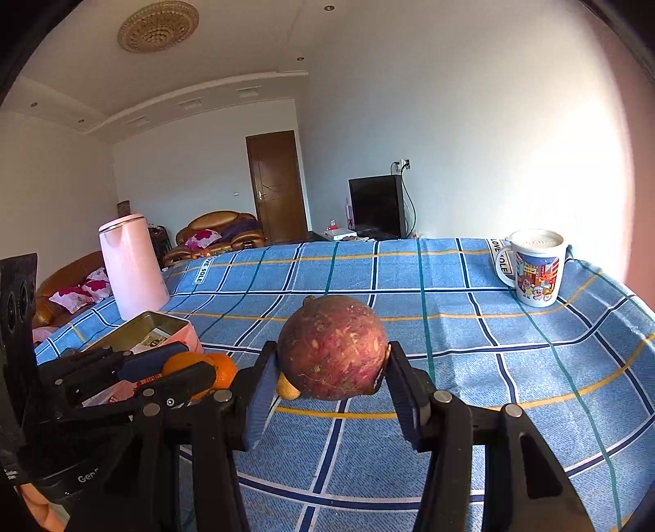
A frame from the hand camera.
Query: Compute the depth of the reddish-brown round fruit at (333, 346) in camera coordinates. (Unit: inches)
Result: Roughly 3.7in.
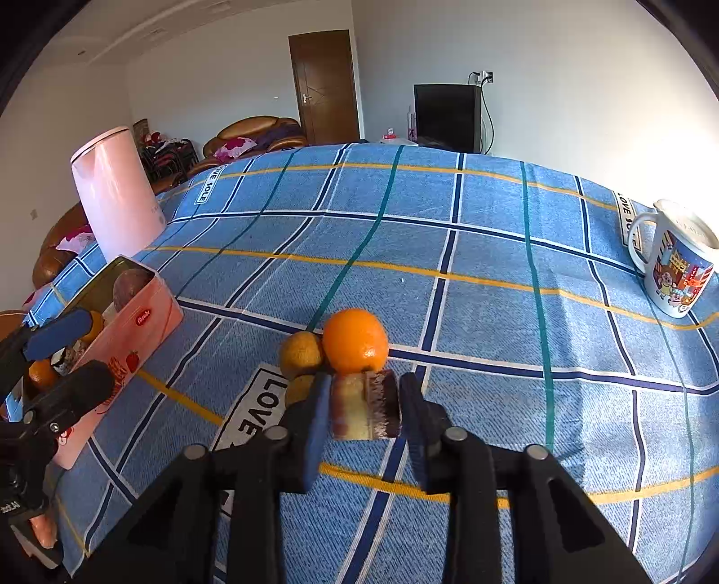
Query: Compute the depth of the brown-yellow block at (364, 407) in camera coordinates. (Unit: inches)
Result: Roughly 4.4in.
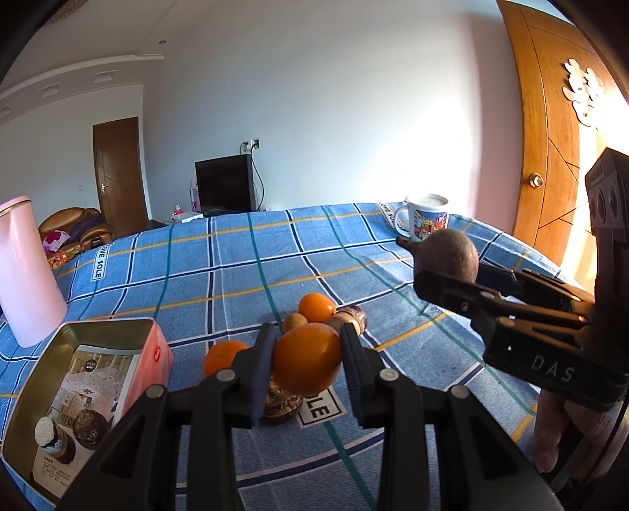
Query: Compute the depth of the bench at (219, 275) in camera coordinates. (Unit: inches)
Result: Roughly 14.0in.
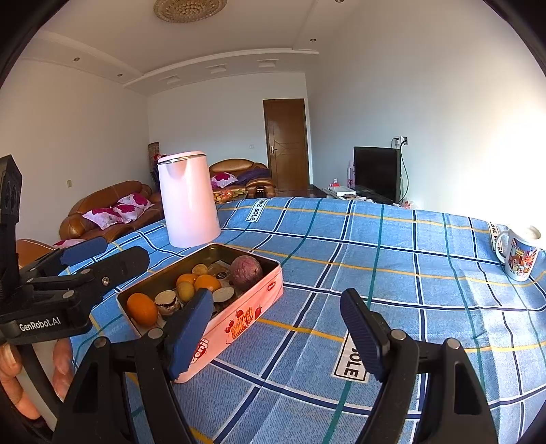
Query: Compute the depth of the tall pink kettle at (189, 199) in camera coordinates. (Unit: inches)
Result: Roughly 17.2in.
